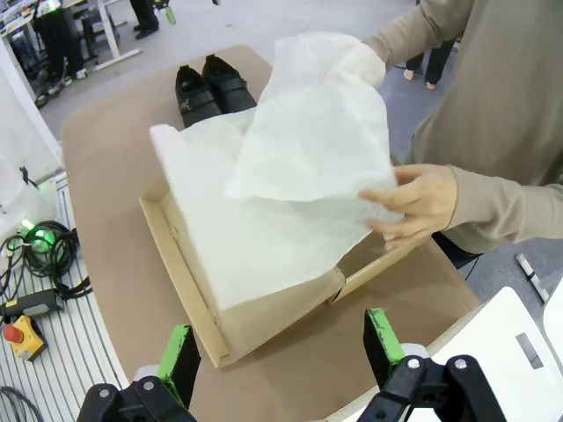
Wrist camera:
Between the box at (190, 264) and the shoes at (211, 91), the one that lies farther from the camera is the shoes.
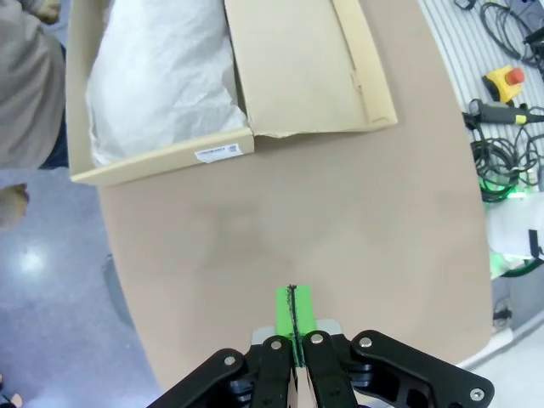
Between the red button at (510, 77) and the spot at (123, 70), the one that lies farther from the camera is the red button at (510, 77).
